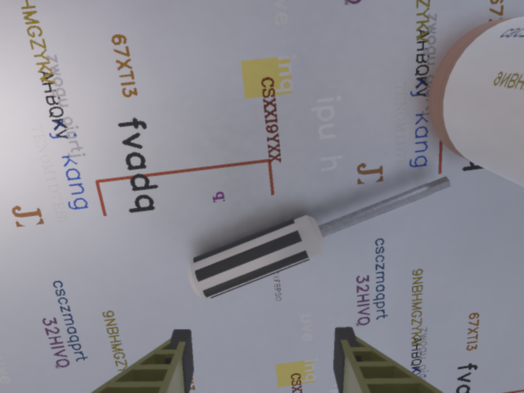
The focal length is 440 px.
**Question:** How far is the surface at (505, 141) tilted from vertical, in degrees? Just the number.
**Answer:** 0

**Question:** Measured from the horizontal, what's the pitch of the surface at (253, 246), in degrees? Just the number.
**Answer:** 69

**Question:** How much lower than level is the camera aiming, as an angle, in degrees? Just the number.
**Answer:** 70

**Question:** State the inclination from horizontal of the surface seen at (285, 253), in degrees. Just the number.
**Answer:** 7

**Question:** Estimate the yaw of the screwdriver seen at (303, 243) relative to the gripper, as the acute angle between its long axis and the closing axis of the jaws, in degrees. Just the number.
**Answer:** 21

